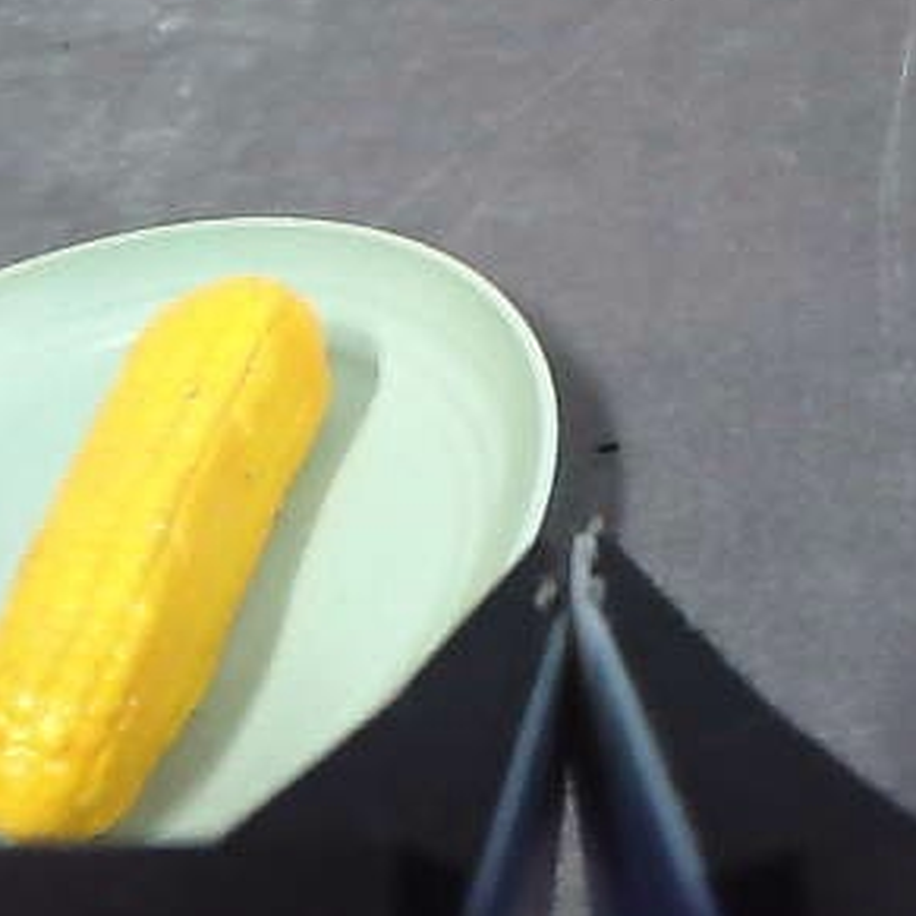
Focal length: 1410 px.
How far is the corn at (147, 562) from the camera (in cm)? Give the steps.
True size: about 3.9 cm
Edges: (48, 518), (238, 602)
Size in the image = sqrt((238 - 48)^2 + (602 - 518)^2) = 208 px
Distance from the camera = focal length * true size / size in the image = 1410 * 3.9 / 208 = 26.4 cm
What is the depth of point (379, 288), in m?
0.348
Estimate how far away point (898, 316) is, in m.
0.335
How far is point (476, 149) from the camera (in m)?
0.431
